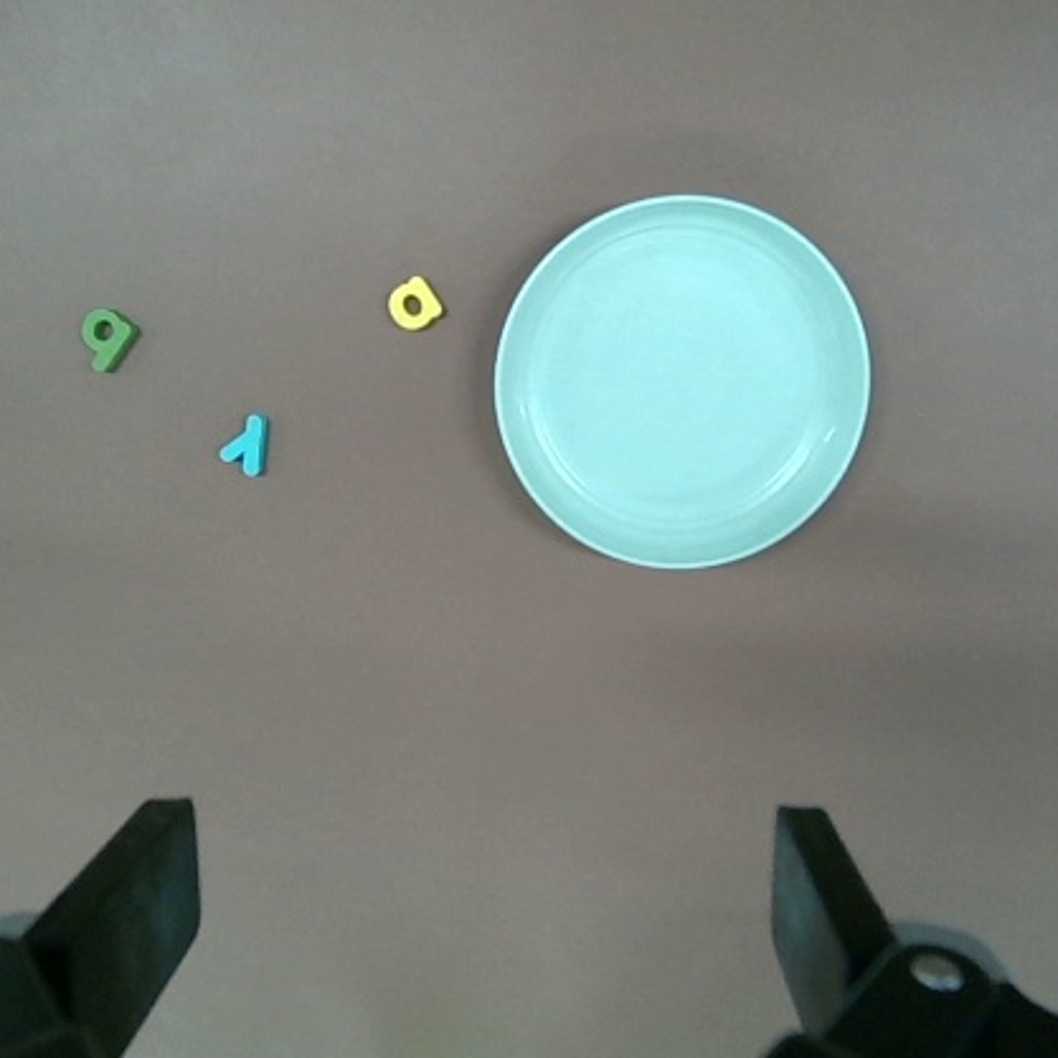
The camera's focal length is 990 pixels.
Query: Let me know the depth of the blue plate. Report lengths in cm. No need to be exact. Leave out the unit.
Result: 54
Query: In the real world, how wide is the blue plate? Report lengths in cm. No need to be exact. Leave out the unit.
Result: 20
